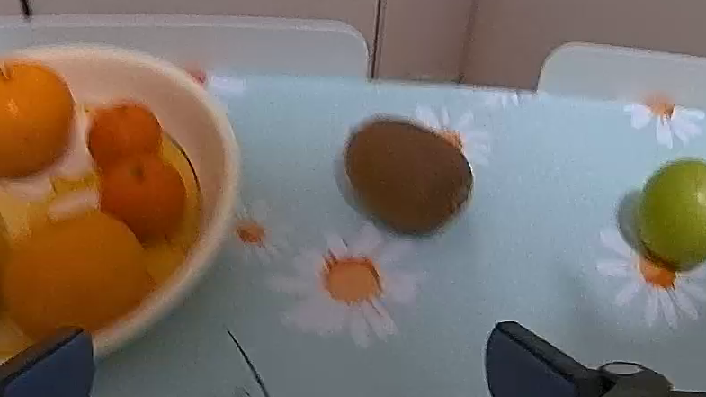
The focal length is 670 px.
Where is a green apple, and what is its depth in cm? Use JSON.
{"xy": [687, 212], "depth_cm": 27.3}
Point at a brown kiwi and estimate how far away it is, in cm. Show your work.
Position in the image: (413, 180)
Opposite edges: (346, 147), (463, 205)
Apparent span = sqrt((463 - 346)^2 + (205 - 147)^2) = 131 px
True span: about 6.2 cm
Depth = focal length * true span / apparent span = 670 * 6.2 / 131 = 31.7 cm
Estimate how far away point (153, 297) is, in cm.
24.8
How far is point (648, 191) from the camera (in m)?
0.29
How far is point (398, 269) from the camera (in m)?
0.30
